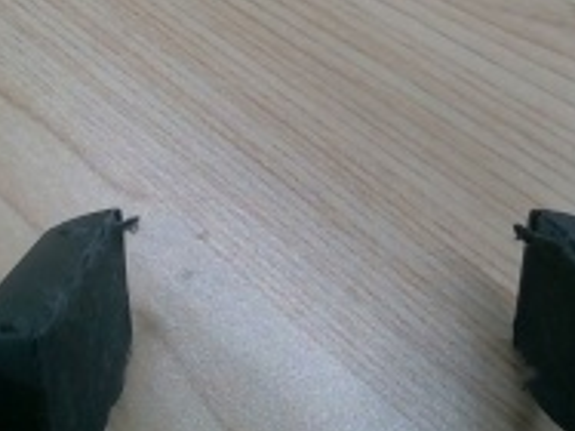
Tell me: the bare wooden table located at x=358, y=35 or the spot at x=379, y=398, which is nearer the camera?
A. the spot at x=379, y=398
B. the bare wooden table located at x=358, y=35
A. the spot at x=379, y=398
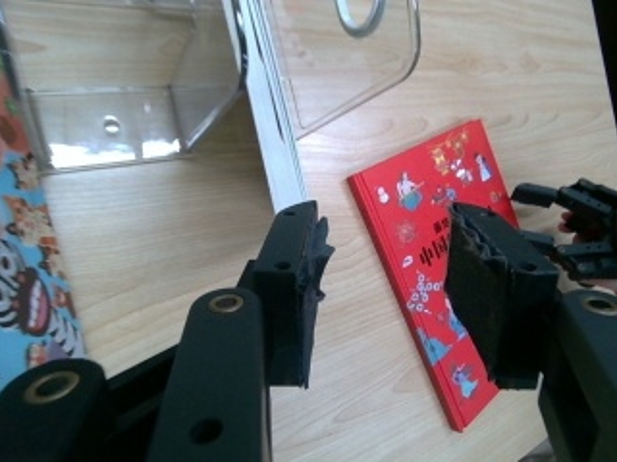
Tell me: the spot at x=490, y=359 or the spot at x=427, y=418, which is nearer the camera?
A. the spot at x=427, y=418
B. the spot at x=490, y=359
B. the spot at x=490, y=359
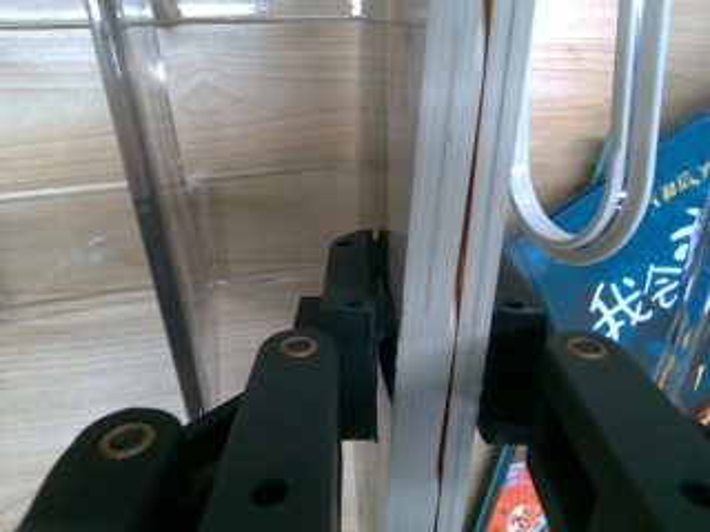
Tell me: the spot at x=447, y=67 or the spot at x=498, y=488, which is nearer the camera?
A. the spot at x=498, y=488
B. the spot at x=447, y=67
B. the spot at x=447, y=67
